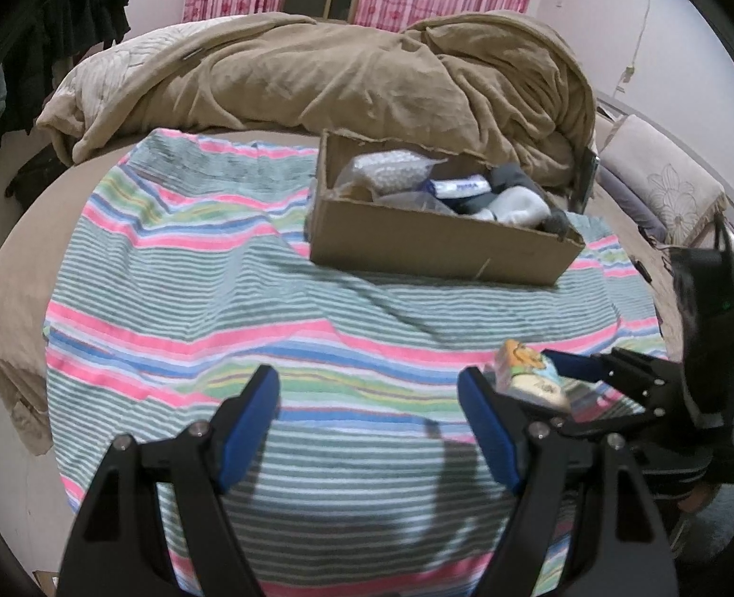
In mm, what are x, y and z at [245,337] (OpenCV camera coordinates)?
(-75, 24, 169)

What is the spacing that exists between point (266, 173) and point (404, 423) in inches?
11.70

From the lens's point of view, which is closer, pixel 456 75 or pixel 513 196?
pixel 513 196

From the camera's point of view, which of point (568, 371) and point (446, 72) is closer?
point (568, 371)

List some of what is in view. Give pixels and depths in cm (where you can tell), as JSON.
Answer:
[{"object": "bubble-wrap bag", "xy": [392, 172], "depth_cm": 21.2}, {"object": "box", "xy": [439, 251], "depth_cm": 21.2}, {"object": "pillow", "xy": [662, 180]}, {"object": "rumpled tan blanket", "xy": [344, 80], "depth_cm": 38.8}]

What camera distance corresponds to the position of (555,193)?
60.7 cm

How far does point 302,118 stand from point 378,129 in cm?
13.7

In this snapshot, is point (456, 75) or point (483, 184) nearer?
point (483, 184)

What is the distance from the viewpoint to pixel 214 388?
5.22 inches

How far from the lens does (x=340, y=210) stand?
6.84 inches

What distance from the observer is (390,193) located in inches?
8.45

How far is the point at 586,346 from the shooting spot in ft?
0.77

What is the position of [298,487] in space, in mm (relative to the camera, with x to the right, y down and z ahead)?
(-27, 74, 95)

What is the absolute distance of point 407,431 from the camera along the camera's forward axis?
132 mm

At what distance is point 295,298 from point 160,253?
137 millimetres

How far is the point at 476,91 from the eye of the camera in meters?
0.44

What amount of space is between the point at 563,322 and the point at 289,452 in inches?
10.67

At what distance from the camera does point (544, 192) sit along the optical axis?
0.28 meters
